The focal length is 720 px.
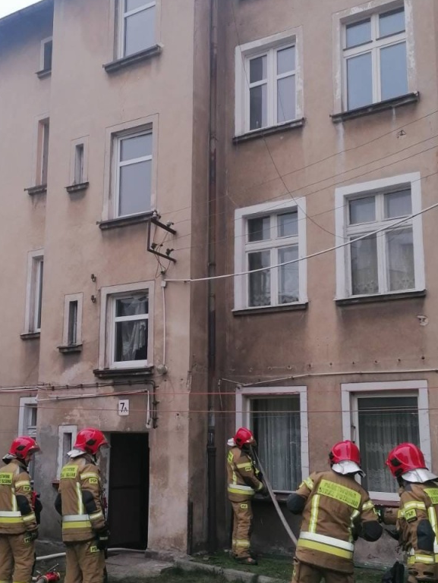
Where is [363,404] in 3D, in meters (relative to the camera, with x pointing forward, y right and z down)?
(11.36, 2.23, 1.77)

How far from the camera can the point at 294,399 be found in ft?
39.6

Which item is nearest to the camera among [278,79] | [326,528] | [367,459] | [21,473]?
[326,528]

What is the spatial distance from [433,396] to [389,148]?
3.93m

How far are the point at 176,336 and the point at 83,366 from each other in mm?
2193

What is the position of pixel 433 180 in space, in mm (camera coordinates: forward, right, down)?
(11156, 3184, -1647)

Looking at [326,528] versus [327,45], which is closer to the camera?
[326,528]

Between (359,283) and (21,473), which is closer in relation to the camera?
(21,473)

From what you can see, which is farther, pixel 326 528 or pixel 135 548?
pixel 135 548

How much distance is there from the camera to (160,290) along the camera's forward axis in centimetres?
1259

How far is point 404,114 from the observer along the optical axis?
11610mm

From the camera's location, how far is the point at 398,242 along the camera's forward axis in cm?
1152

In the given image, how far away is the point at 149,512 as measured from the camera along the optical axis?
11.9m

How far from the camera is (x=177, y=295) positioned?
12.4 m

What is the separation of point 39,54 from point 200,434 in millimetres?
10250

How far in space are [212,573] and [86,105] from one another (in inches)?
363

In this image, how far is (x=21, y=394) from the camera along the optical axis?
1523 cm

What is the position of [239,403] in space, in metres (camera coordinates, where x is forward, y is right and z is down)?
(12.42, 0.35, 1.94)

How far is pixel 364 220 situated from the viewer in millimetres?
11937

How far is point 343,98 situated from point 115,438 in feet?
24.0

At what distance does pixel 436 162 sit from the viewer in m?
11.2

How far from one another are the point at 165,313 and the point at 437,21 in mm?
6264

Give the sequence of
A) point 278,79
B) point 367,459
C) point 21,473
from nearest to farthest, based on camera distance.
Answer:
point 21,473, point 367,459, point 278,79
